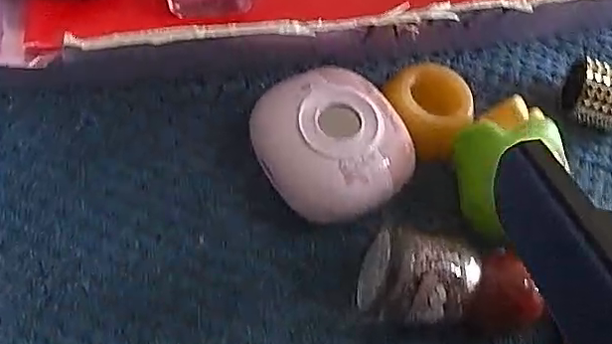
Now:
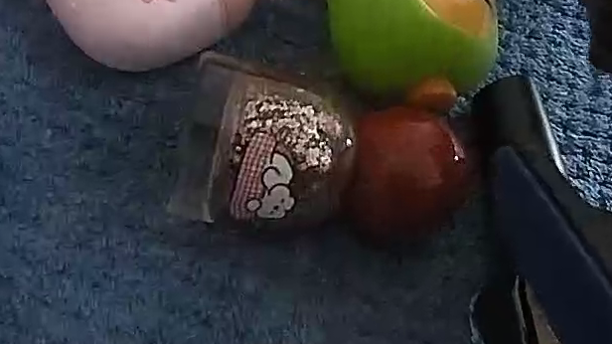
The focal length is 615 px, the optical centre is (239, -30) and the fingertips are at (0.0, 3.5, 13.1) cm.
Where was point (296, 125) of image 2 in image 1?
[449, 267]
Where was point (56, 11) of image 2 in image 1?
[275, 183]
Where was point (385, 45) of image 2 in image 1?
[499, 213]
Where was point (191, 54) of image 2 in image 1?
[370, 213]
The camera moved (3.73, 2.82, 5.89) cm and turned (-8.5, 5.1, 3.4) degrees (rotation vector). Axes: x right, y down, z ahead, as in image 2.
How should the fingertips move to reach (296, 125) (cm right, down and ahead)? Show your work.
Same point in image 1: (449, 267)
Lens distortion: too large to triangulate
Depth by eye ≈ 10.0 cm
Right of the camera = (x - centre x) * depth / focal length = (296 - 239) * 10.0 / 615 = 0.9 cm
Down from the camera = (y - centre y) * depth / focal length = (125 - (-30)) * 10.0 / 615 = 2.5 cm
Offset = (right, down, depth) - fingertips = (0.9, 2.5, 10.0) - (0.0, 3.5, 13.1) = (0.9, -1.0, -3.1) cm
Is that point where the fingertips would close? maybe
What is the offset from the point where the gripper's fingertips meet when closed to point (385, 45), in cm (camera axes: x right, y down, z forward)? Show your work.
Same point in image 1: (499, 213)
Lens distortion: too large to triangulate
Depth by eye ≈ 11.8 cm
Right of the camera = (x - centre x) * depth / focal length = (385 - 239) * 11.8 / 615 = 2.8 cm
Down from the camera = (y - centre y) * depth / focal length = (45 - (-30)) * 11.8 / 615 = 1.4 cm
Offset = (right, down, depth) - fingertips = (2.8, 1.4, 11.8) - (0.0, 3.5, 13.1) = (2.8, -2.1, -1.3) cm
Is that point where the fingertips would close? no
